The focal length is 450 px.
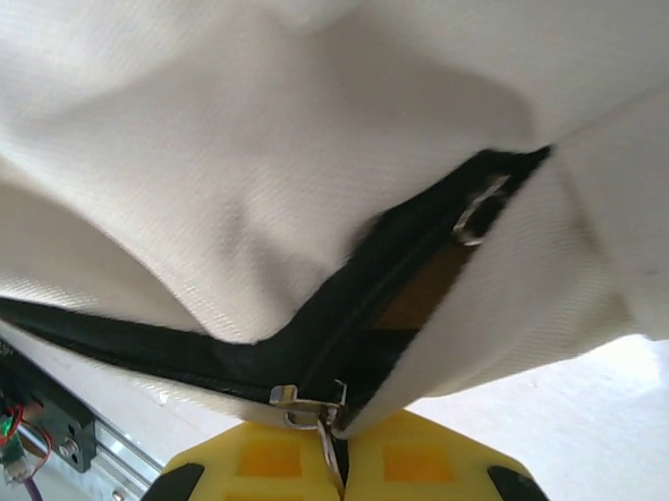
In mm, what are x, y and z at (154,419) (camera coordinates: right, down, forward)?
(-102, 97, 253)

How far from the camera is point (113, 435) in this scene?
0.29 meters

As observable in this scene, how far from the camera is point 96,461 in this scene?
1.058 feet

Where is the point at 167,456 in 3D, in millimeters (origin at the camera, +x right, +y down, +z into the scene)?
(-100, 123, 264)

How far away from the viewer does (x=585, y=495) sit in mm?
136

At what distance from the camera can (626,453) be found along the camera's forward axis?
12.5 cm

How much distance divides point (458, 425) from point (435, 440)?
87 millimetres

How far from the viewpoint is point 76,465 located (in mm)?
326

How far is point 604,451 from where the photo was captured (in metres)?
0.13

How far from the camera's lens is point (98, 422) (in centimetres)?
29.5

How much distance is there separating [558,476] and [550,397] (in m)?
0.03

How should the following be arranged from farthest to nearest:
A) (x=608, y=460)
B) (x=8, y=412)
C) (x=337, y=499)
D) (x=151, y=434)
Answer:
(x=8, y=412) > (x=151, y=434) > (x=608, y=460) > (x=337, y=499)

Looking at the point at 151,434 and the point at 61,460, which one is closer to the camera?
the point at 151,434

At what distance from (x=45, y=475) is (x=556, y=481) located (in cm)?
42.4

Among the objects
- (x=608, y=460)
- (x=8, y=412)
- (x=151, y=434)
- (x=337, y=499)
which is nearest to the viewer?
(x=337, y=499)

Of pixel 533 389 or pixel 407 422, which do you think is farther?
pixel 533 389

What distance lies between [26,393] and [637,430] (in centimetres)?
36.3

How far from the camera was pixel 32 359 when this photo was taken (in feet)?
1.00

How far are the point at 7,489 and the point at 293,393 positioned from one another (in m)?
0.59

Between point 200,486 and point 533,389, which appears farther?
point 533,389

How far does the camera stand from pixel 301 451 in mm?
70

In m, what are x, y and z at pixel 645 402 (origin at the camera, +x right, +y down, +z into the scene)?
(0.084, 0.041, 0.117)
